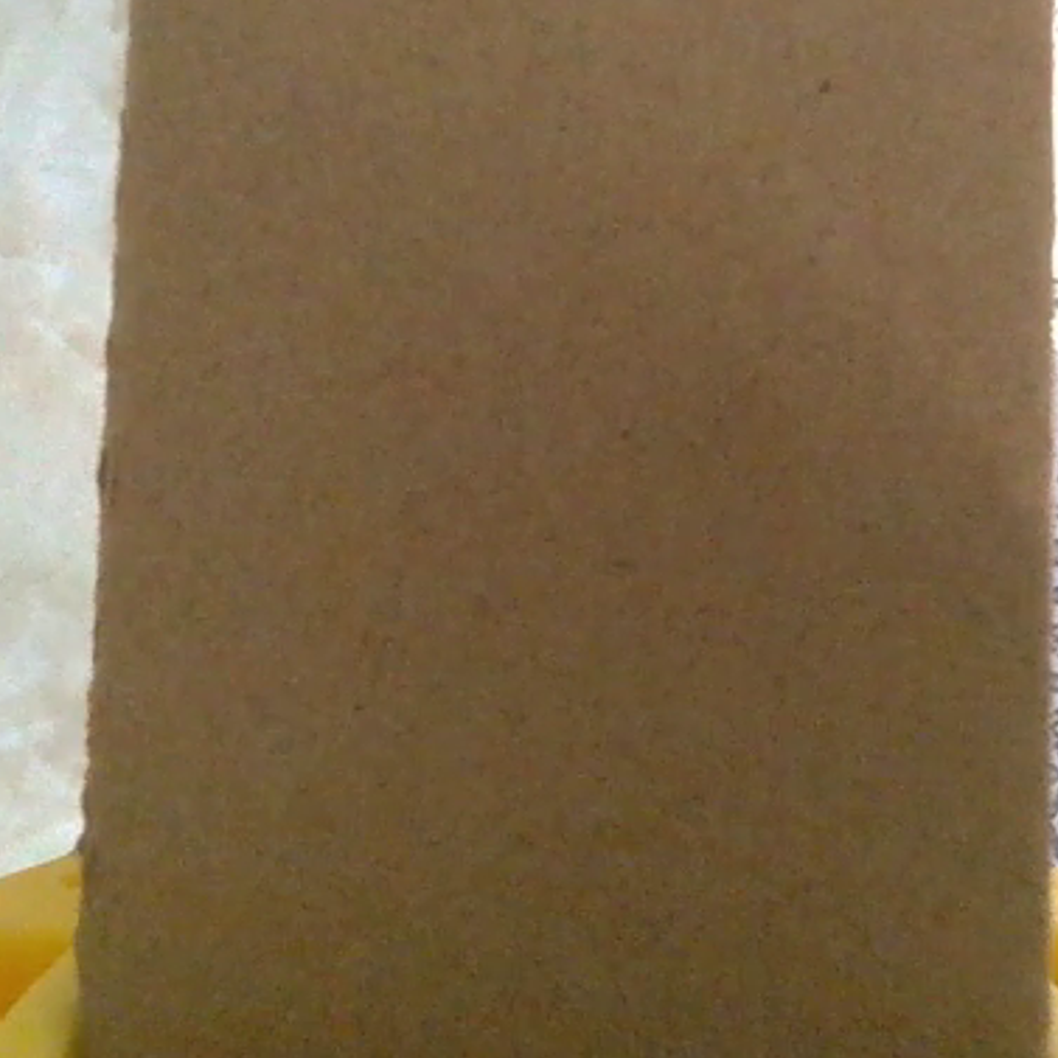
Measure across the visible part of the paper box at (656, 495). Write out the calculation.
Actual size ≈ 4.9 cm
Edge pixels: (103, 490), (1046, 499)
Size in the image = √((1046 − 103)² + (499 − 490)²) = 943 px
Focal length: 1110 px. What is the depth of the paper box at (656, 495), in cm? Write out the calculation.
Depth = focal length × actual size / size in the image = 1110 × 4.9 / 943 = 5.8 cm
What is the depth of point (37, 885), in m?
0.077
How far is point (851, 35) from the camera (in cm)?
5.7
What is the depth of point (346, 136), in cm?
5.8
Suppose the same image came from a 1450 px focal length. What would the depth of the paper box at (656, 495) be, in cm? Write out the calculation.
Depth = focal length × actual size / size in the image = 1450 × 4.9 / 943 = 7.5 cm
